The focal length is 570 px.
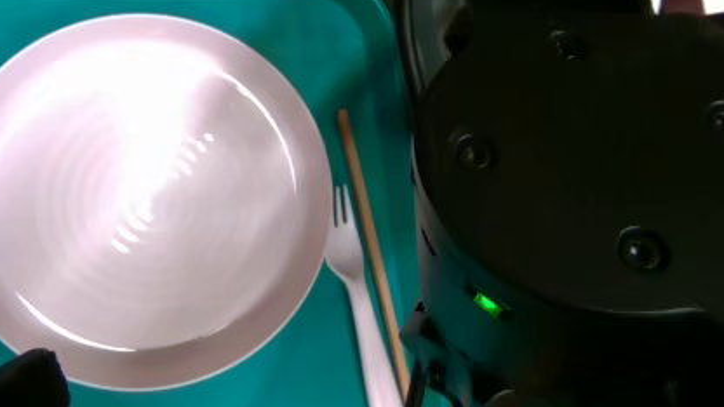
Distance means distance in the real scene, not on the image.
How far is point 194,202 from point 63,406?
0.21 metres

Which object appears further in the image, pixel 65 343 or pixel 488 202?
pixel 65 343

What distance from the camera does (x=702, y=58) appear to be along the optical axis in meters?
0.09

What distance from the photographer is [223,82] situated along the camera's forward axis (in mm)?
303

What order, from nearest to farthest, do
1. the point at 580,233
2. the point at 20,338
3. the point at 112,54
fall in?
the point at 580,233
the point at 20,338
the point at 112,54

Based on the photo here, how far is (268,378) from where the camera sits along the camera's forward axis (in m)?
0.32

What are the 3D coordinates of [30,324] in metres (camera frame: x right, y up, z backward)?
(-0.156, -0.057, -0.260)

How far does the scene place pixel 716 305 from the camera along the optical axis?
70 mm

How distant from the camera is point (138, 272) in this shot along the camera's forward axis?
0.939 ft

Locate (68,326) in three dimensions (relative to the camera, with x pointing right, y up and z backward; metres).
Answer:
(-0.143, -0.060, -0.270)

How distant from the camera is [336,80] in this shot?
0.34 m

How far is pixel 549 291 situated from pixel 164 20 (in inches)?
10.34

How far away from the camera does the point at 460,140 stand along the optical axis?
8.4 centimetres

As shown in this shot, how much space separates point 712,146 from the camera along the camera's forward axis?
0.08 metres

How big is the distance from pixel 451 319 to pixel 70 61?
0.812 ft

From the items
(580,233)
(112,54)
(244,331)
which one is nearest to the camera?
(580,233)

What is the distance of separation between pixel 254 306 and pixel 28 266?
11.3 cm

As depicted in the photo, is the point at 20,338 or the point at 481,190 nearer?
the point at 481,190

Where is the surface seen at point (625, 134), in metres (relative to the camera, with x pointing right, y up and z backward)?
(0.038, 0.010, -0.082)

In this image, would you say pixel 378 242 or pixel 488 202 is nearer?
pixel 488 202

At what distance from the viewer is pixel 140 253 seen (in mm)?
287

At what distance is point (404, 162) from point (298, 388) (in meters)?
0.15
